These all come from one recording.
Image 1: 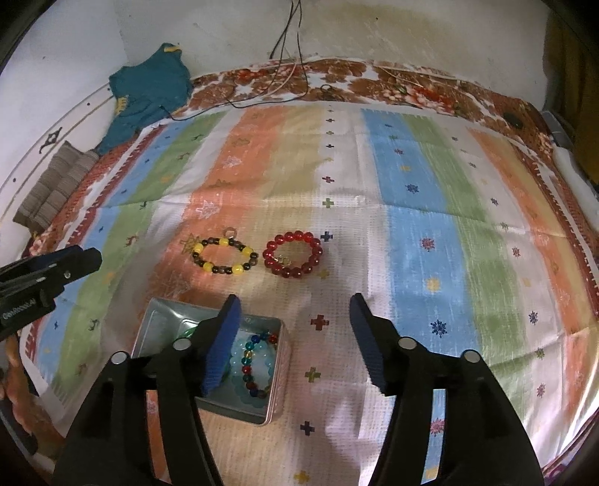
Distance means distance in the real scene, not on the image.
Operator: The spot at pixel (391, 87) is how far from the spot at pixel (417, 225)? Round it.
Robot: 24 inches
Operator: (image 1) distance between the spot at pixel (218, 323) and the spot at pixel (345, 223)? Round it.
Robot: 10 inches
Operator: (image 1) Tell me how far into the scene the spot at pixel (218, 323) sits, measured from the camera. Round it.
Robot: 3 inches
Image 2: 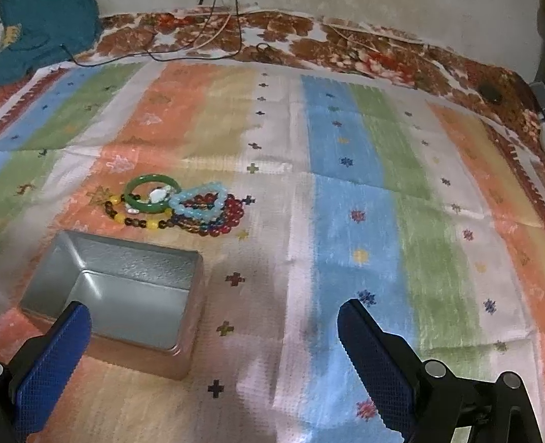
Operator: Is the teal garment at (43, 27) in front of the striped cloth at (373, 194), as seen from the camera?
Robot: Nope
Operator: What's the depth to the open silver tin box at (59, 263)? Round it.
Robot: 9 inches
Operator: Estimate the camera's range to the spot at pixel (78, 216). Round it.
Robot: 13 inches
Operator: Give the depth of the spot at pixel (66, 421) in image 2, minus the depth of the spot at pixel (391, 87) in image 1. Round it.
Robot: -17 inches
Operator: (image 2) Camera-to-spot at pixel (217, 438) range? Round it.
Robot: 8 inches
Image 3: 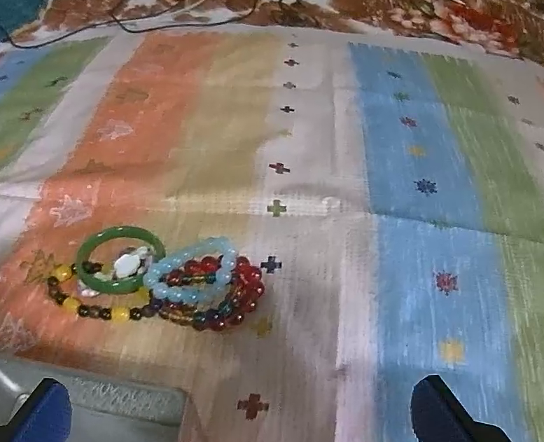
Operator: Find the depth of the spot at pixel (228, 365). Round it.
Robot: 11 inches
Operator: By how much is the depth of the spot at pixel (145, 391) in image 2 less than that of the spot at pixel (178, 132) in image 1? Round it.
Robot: 13 inches
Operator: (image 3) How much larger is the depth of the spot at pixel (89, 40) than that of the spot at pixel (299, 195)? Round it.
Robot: 11 inches
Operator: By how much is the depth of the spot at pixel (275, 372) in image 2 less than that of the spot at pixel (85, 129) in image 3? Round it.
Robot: 9 inches
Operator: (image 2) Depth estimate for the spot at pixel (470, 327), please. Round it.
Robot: 12 inches
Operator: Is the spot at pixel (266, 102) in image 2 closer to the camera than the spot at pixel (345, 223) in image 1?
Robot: Nope
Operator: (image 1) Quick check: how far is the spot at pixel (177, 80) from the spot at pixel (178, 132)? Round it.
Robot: 17 inches
